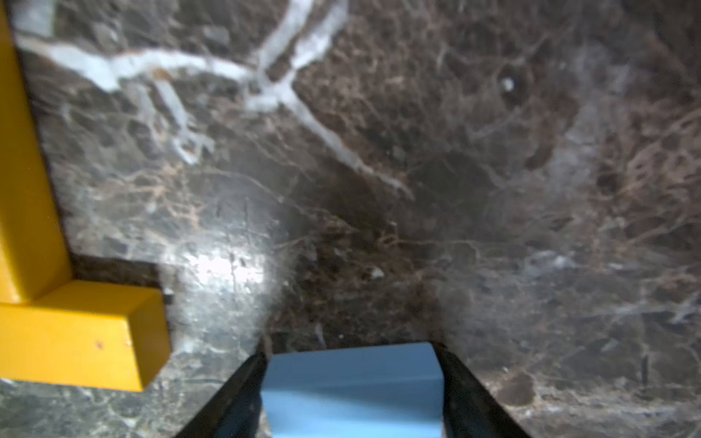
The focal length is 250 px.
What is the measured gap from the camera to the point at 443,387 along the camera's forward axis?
7.6cm

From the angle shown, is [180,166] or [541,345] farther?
[541,345]

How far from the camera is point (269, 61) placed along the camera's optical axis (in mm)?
63

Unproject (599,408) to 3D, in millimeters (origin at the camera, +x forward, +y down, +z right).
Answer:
(104, 74, 108)

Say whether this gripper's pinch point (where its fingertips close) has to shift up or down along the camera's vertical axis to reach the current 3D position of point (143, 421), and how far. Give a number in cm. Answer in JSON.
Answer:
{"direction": "down", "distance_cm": 3.0}

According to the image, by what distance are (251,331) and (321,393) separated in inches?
1.33

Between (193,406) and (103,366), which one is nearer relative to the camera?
(103,366)

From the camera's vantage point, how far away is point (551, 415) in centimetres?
10.6

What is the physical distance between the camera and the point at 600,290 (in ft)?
0.28

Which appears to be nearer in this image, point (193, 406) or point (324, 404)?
point (324, 404)

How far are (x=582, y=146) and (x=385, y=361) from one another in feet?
0.27

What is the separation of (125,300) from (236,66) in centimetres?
7.3

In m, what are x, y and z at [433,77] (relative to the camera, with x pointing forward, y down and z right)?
(0.064, -0.035, 0.023)

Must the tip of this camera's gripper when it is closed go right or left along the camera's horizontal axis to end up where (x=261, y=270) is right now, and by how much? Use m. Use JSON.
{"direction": "left", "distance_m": 0.029}

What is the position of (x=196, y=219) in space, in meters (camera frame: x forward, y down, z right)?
(0.077, -0.001, -0.047)

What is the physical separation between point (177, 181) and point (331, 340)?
0.07 metres

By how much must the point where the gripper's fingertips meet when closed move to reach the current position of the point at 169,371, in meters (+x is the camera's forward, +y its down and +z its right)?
(0.001, 0.004, -0.070)

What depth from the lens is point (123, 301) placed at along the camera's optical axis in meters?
0.08

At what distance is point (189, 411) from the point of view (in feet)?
0.34

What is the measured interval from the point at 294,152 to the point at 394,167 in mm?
29

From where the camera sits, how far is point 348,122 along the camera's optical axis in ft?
0.22

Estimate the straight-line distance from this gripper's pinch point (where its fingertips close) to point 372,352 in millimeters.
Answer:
17

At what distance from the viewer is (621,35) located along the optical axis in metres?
0.06

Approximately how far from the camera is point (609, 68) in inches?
2.50

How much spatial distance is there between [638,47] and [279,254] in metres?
0.11
